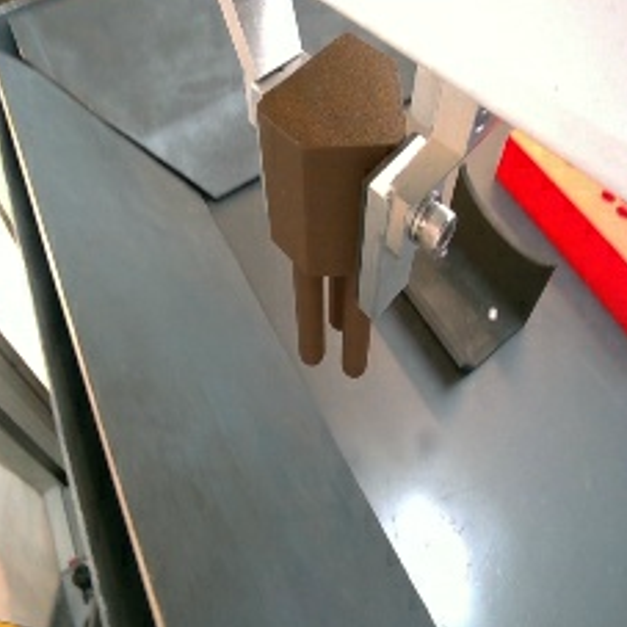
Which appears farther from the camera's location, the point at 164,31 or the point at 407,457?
the point at 164,31

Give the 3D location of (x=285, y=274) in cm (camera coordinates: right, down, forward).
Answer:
(-3.0, -3.2, 47.7)

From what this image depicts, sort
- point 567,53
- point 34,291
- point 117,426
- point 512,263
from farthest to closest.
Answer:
point 512,263
point 34,291
point 117,426
point 567,53

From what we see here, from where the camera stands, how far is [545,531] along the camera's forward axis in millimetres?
357

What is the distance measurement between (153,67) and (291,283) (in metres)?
0.24

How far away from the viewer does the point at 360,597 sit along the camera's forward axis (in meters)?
0.28

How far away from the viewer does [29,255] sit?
0.988ft

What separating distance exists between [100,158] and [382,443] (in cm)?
33.8

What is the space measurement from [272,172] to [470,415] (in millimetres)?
335

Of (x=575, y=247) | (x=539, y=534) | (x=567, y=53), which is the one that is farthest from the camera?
(x=575, y=247)

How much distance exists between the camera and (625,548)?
35.1cm

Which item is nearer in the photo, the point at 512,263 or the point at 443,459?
the point at 443,459

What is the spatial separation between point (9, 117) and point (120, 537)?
296 mm

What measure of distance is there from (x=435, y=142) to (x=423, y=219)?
1.5cm

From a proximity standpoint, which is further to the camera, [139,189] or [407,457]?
[139,189]

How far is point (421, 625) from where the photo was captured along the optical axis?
0.31 meters

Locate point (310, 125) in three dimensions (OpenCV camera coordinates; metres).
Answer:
(-0.001, -0.038, 0.117)

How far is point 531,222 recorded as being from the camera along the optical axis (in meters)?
0.51

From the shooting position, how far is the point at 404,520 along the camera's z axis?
36.2 centimetres

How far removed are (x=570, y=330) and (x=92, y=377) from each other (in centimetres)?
44.2

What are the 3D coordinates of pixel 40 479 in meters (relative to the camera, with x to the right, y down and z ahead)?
(-0.242, 0.110, 0.376)

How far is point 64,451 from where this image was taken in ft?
0.75

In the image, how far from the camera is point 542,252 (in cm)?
49.1
